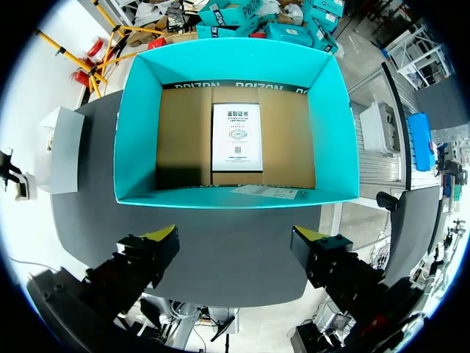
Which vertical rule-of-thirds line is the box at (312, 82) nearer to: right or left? Right
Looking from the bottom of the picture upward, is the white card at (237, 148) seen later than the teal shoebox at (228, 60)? No
